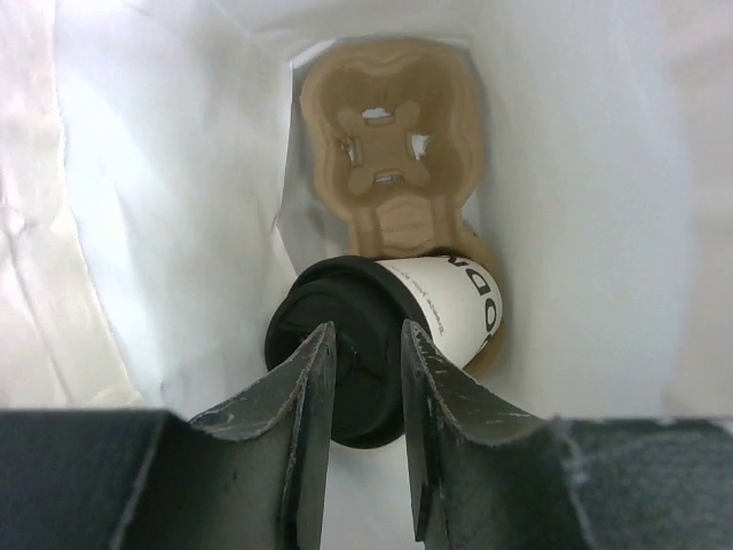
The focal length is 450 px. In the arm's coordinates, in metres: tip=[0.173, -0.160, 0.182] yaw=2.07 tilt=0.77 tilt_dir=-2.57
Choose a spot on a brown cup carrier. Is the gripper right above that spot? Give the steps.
Brown cup carrier: at (397, 197)
Where the gripper would land: (375, 313)
Error right in the picture ≈ 0.007 m
Error up in the picture ≈ 0.053 m
Picture right, in the arm's axes = (cos(yaw), sin(yaw)) = (cos(2.07), sin(2.07)) = (-0.479, 0.878)
Picture up, in the arm's axes = (-sin(yaw), cos(yaw)) = (-0.878, -0.479)
Move = error right * picture right + error up * picture up = 0.007 * (-0.479, 0.878) + 0.053 * (-0.878, -0.479) = (-0.050, -0.019) m
New position = tip + move = (0.173, -0.160) + (-0.050, -0.019) = (0.123, -0.179) m
Distance to move = sqrt((-0.050)^2 + (-0.019)^2) = 0.053 m
Lined up (within 0.02 m)? 0.053 >= 0.02, so no
